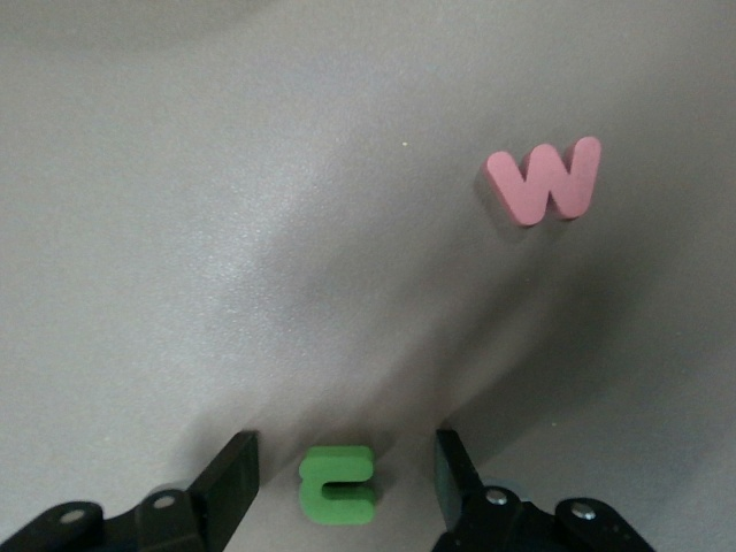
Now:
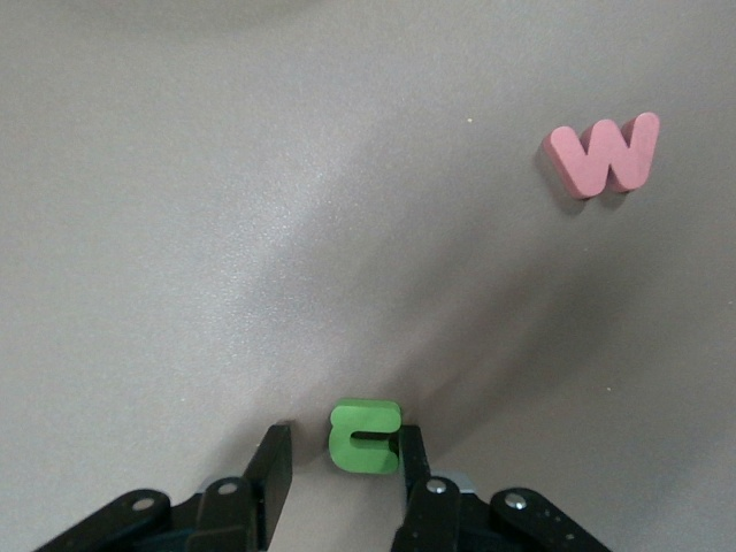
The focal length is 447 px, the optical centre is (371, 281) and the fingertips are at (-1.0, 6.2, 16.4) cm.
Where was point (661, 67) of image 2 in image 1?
[601, 90]
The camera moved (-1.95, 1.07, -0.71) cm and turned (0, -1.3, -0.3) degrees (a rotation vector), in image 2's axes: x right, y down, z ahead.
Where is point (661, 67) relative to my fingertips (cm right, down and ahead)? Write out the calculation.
In image 1: (601, 90)
Lens distortion: small
With the camera's turn undone = (601, 90) rotated by (0, 1.3, 0.3) degrees = (615, 89)
Shift in x = 615 - 661 = -46 px
Pixels from centre = 615 - 371 = 244 px
Depth = (focal length * move right - pixels from centre * move ahead) / shift = (447 * (-1.95) - 244 * (-0.71)) / (-46) = (-871.65 - (-173.24)) / (-46) = -698.41 / (-46) = 15.2 cm
Right of the camera: about 10.0 cm
Down from the camera: about -7.4 cm
Offset = (right, down, depth) - fingertips = (10.0, -7.4, 15.2) - (-1.0, 6.2, 16.4) = (11.0, -13.6, -1.2) cm
Between the fingers? no
